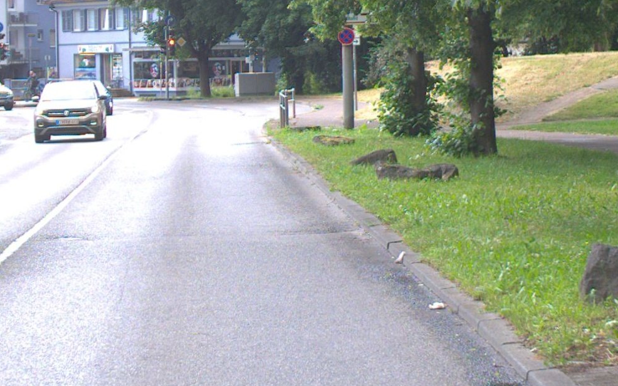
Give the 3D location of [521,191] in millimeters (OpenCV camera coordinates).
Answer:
(2331, -19, 23762)

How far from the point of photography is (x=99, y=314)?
14.1m

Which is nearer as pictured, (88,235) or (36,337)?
(36,337)

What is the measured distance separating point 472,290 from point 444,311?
29.3 inches

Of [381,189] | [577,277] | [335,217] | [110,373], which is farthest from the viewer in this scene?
[381,189]

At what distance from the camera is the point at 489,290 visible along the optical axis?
47.5 feet

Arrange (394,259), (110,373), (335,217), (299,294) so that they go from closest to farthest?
(110,373), (299,294), (394,259), (335,217)

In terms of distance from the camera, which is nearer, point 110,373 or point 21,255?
point 110,373

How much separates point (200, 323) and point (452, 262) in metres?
3.59

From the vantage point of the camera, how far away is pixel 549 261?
602 inches

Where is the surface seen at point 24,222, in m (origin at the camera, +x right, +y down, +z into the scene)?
(-3.11, 0.32, 23.45)

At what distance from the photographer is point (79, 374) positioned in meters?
11.2

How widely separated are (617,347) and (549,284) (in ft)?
9.26

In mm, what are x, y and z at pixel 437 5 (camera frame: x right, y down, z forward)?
(2121, -3055, 35312)

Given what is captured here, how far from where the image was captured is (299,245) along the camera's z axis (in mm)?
19467

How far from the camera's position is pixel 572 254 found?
51.4 ft

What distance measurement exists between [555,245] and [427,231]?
342 cm

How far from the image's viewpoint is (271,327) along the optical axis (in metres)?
13.3

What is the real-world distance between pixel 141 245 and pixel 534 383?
28.9 feet

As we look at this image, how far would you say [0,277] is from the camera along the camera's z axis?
16.6 metres

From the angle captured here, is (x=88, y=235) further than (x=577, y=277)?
Yes

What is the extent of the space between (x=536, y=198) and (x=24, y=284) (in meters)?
8.47

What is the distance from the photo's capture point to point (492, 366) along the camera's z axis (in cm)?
1161
